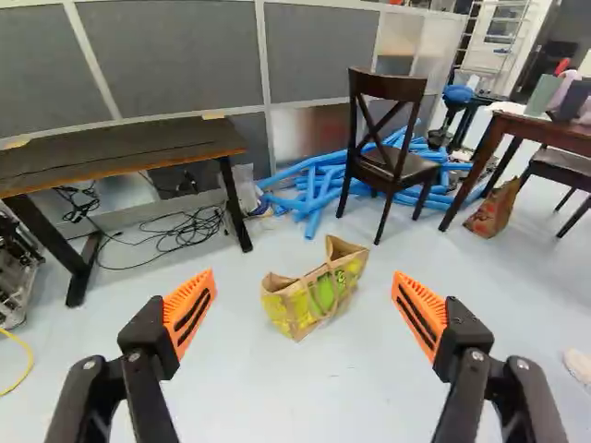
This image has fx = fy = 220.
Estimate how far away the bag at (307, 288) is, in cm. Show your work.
Actual span ≈ 51.8 cm
Edges: (269, 317), (365, 247)
Apparent span = √((365 - 269)² + (317 - 247)²) = 119 px
Depth = focal length · actual span / apparent span = 220 · 51.8 / 119 = 95.8 cm
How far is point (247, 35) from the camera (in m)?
1.236
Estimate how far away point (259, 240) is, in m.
1.463
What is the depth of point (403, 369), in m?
0.900
